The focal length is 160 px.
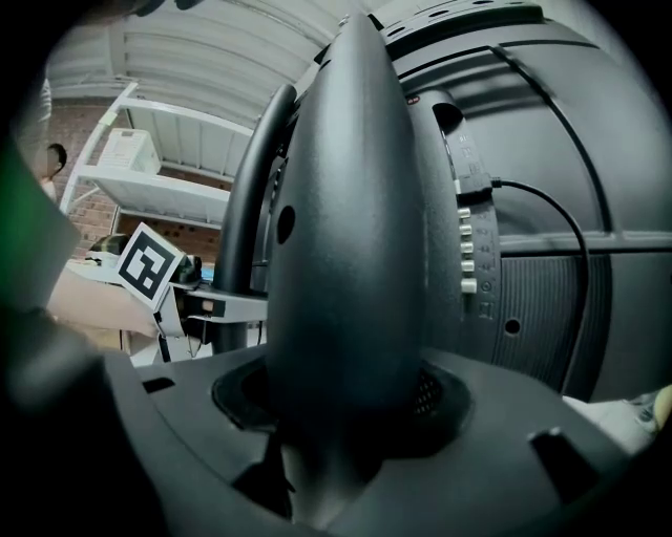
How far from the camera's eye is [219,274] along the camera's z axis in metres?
0.180

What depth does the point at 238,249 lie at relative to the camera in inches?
7.32

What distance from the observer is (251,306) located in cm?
17.0
